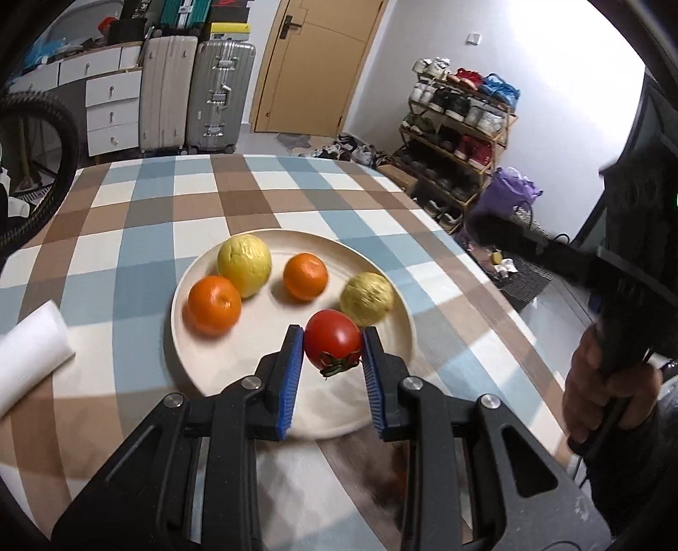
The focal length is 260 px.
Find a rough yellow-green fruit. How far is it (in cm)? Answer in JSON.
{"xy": [243, 261], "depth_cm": 23.4}
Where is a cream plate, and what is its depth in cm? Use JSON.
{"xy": [330, 408], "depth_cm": 19.0}
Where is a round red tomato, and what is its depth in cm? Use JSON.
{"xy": [330, 333], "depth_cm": 11.5}
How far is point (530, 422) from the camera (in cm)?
23.3
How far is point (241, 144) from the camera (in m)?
2.005
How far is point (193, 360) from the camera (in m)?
0.182
